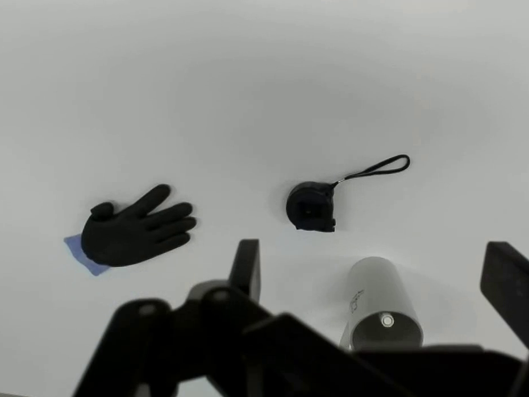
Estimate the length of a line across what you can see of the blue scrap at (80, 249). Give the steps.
True size ≈ 7.1 cm
Edges: (68, 236), (102, 273)
Size in the image = sqrt((102 - 68)^2 + (273 - 236)^2) = 50 px
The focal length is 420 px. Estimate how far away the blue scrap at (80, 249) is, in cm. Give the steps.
Depth = focal length * true size / size in the image = 420 * 7.1 / 50 = 59.6 cm
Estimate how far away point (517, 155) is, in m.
0.516
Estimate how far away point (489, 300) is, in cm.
15.6
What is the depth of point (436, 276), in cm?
59.6
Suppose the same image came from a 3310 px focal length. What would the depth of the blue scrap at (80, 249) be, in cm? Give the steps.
Depth = focal length * true size / size in the image = 3310 * 7.1 / 50 = 470.0 cm
